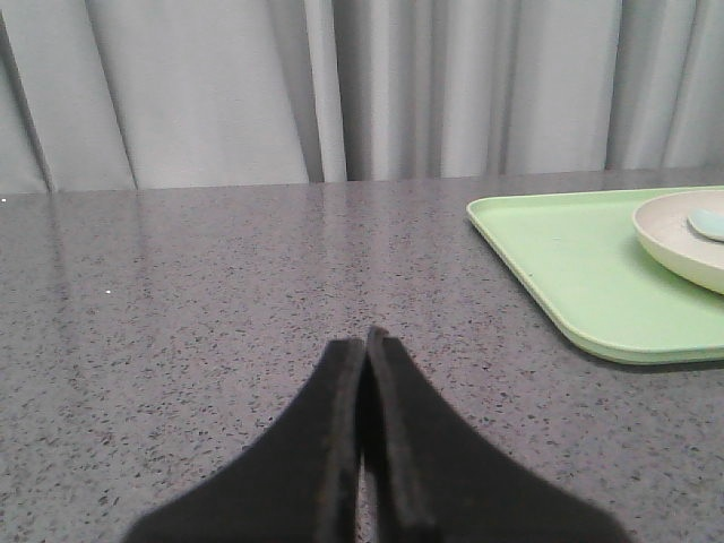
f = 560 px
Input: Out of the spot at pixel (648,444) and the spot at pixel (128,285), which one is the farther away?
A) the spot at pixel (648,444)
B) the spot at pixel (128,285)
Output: B
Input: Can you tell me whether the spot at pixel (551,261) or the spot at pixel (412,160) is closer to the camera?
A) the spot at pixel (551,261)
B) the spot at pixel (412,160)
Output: A
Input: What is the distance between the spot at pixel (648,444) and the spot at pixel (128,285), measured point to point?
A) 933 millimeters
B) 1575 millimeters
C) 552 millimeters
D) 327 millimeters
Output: D
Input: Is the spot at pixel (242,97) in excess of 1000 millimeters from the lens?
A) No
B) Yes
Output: A
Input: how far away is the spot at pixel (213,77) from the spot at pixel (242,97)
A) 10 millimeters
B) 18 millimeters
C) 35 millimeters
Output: C
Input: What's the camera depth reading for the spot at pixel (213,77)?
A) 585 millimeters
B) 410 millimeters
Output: A
